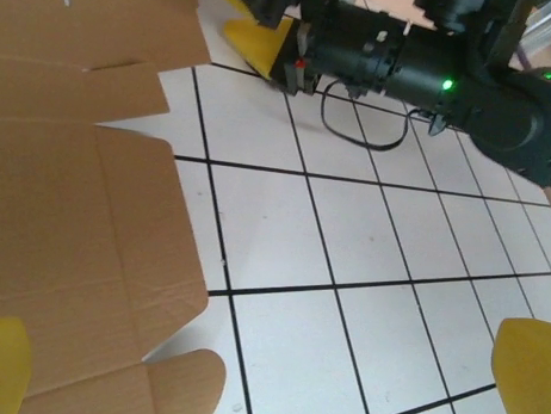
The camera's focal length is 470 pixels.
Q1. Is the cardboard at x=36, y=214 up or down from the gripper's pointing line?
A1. down

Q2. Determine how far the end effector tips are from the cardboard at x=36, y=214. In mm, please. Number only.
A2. 216

